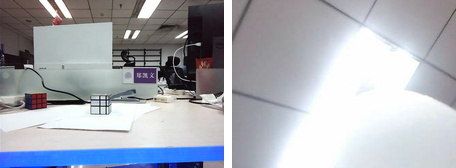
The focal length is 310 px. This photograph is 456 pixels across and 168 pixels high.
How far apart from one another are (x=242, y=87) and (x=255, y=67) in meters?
0.100

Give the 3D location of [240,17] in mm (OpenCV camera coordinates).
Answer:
(-371, -238, 1132)

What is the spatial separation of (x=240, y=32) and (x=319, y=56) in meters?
0.343

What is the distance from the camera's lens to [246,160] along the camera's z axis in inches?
57.82

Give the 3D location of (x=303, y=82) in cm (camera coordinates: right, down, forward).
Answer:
(-18.1, -0.7, 138.3)

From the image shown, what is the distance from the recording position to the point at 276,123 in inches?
56.37

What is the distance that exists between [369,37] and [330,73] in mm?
239

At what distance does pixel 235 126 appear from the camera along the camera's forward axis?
1347 millimetres

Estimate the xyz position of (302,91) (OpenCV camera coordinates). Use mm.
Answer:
(-188, 36, 1406)

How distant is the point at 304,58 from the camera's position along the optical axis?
1325mm

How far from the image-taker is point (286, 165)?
1.582 meters

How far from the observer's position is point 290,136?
1.502 m

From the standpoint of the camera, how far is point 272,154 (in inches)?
59.48

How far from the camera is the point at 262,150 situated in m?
1.475

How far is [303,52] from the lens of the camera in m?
1.310
